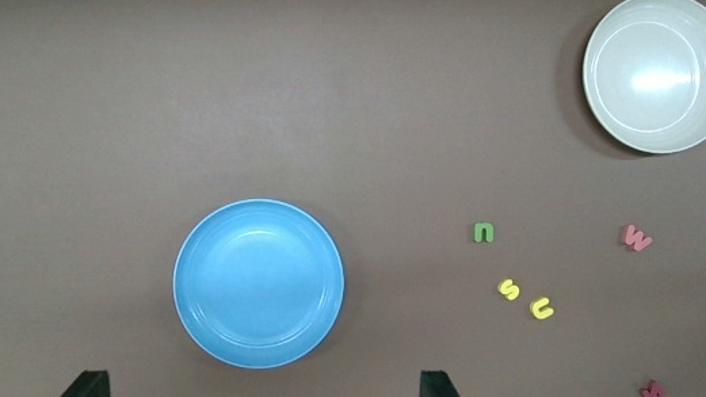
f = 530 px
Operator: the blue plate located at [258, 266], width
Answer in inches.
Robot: Around 7.8 in across.
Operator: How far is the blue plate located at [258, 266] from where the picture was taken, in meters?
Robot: Close to 0.629 m.
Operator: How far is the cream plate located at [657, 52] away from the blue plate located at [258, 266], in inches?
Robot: 22.3 in
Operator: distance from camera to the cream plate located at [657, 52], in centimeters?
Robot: The camera is 65.4 cm from the cream plate located at [657, 52].
